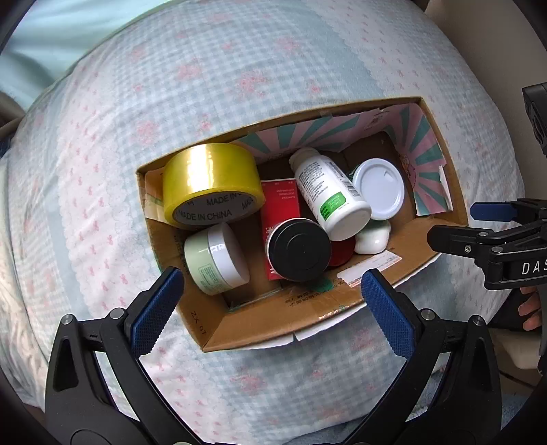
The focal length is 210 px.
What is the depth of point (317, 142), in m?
0.229
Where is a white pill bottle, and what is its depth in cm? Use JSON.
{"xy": [330, 193], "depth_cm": 18.1}
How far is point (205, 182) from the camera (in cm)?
14.9
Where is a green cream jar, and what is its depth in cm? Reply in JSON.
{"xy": [215, 260], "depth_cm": 18.2}
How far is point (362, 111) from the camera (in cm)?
17.9
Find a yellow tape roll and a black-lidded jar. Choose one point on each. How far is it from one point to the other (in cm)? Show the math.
Yellow tape roll: at (209, 181), depth ≈ 14.9 cm
Black-lidded jar: at (299, 248), depth ≈ 16.6 cm
Offset in the image plane ≈ 8.5 cm
Depth offset = 16.6 - 14.9 = 1.7 cm
Straight-line distance = sqrt(offset in the image plane^2 + depth offset^2) = sqrt(8.5^2 + 1.7^2) = 8.7 cm
